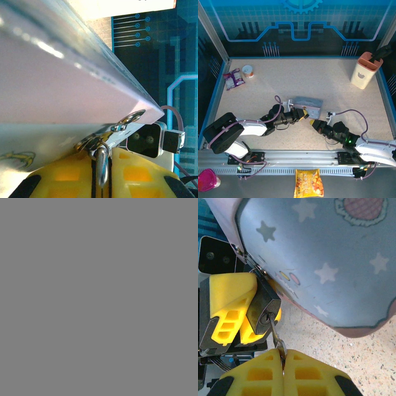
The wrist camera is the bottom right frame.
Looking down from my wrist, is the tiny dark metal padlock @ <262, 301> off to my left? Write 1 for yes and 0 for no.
1
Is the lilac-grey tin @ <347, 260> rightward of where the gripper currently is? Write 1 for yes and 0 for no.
1
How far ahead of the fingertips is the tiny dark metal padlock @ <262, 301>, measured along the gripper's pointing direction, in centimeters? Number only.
2.8
